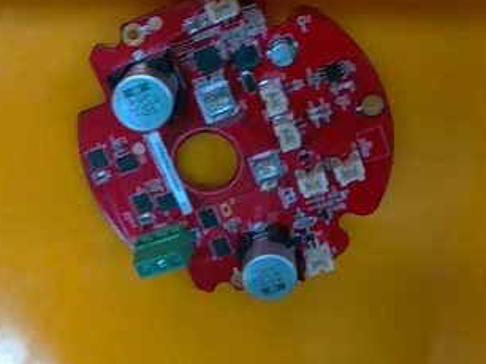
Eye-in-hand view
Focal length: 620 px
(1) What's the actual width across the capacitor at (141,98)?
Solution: 1.6 centimetres
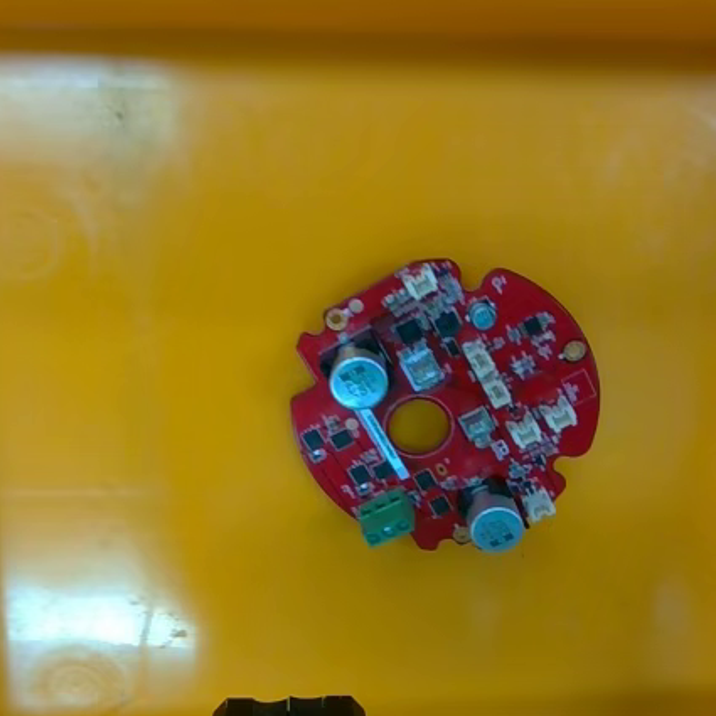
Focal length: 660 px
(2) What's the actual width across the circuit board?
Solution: 9.0 centimetres
